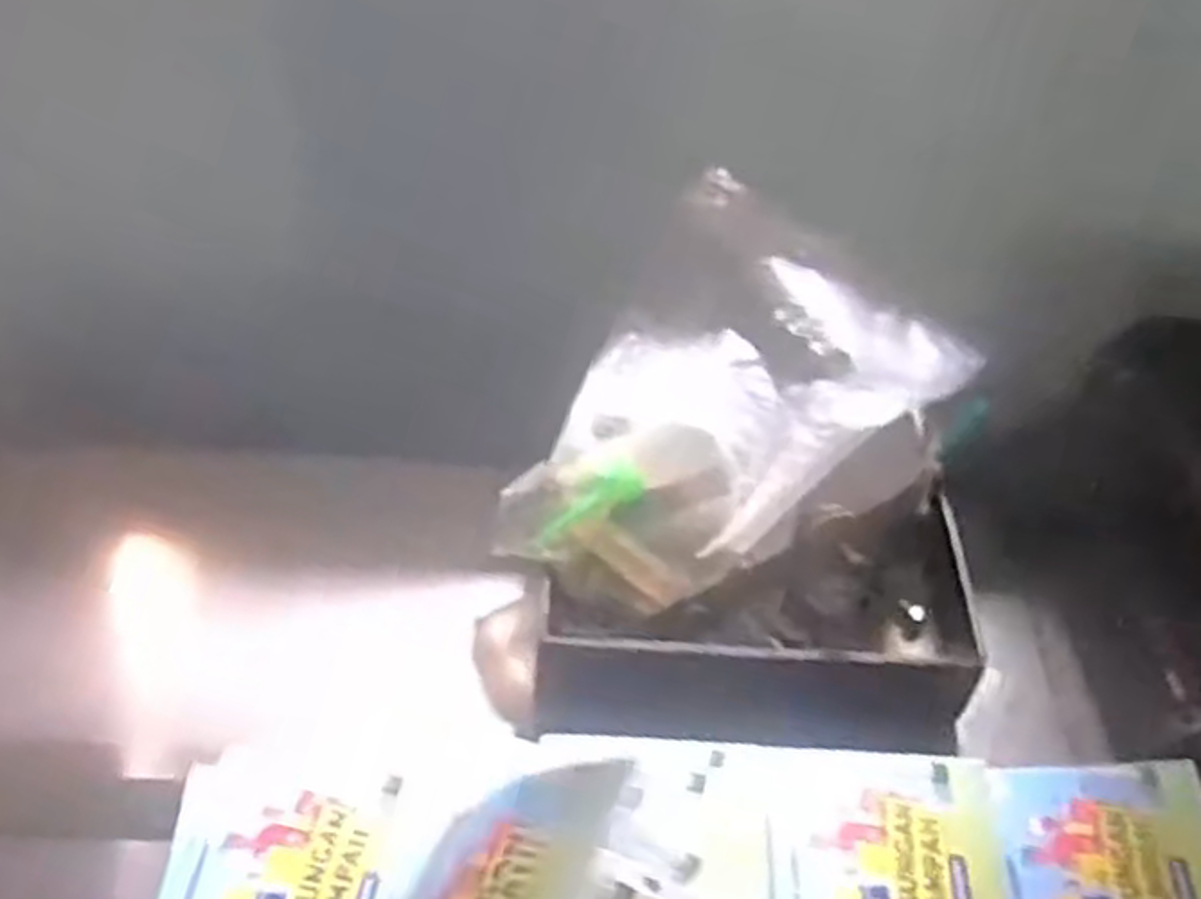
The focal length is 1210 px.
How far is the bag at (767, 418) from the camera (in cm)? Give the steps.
Edge pixels: (807, 231), (583, 597)
Actual size ≈ 23.4 cm
Size in the image = √((807 - 583)² + (597 - 231)²) = 429 px
Distance = focal length × actual size / size in the image = 1210 × 23.4 / 429 = 66.0 cm
